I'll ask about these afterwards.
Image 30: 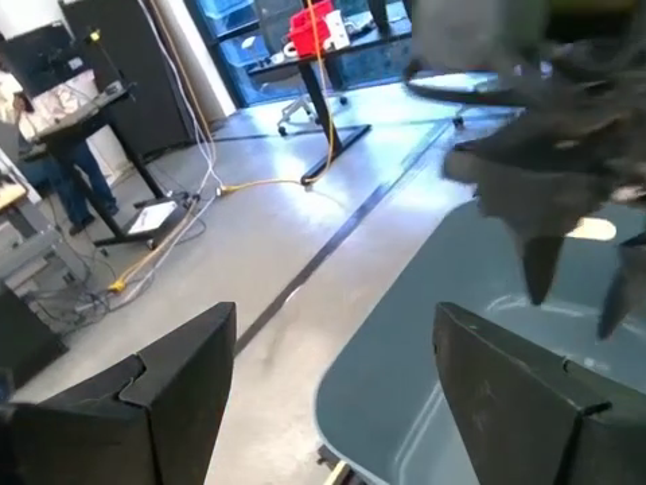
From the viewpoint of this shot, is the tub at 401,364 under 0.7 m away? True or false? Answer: true
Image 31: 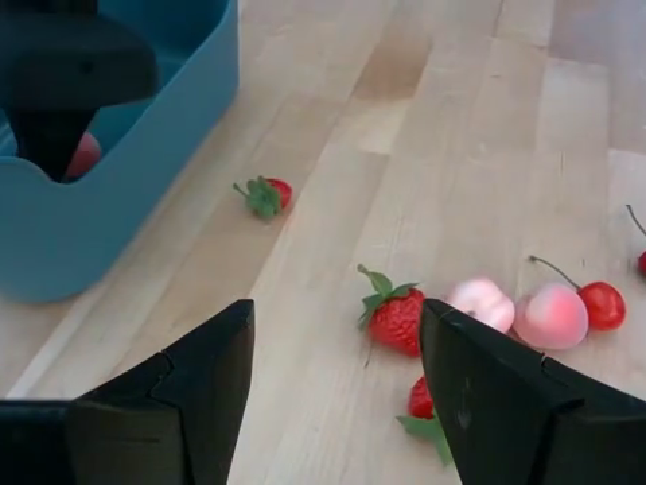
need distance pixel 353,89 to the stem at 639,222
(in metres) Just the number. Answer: 0.22
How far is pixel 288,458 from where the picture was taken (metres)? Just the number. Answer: 0.20
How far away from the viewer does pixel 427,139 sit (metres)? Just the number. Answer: 0.32
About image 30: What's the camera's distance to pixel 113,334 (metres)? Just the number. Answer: 2.46
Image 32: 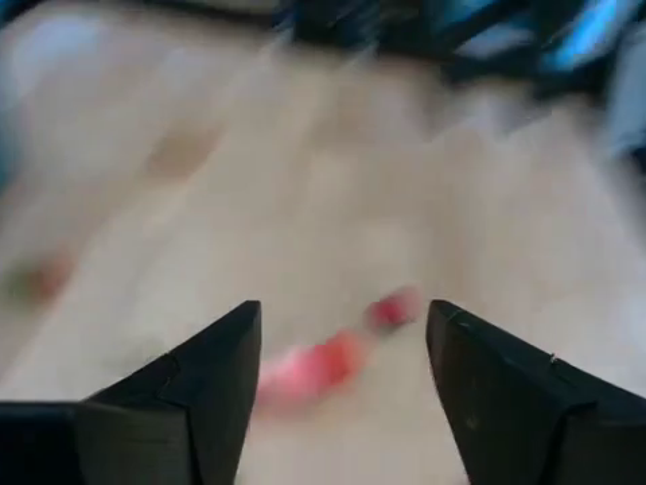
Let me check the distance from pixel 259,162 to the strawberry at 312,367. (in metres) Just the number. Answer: 0.21
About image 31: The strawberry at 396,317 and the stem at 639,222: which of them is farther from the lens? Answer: stem
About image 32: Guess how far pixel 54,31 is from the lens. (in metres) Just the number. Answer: 0.47
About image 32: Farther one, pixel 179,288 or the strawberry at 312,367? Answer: pixel 179,288
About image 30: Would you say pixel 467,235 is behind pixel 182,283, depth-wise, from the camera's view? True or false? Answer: false
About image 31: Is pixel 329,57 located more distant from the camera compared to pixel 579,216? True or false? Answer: true
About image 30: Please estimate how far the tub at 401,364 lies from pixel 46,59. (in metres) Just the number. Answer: 3.27
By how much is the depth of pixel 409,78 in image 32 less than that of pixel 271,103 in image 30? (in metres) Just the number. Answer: 4.53
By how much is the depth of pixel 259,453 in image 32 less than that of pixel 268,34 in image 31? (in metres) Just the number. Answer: 0.18
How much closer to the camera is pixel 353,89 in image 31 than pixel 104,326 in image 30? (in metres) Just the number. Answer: 2.21
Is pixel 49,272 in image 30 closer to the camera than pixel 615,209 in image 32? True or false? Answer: false
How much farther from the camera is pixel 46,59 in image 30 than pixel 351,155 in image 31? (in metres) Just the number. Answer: 2.41
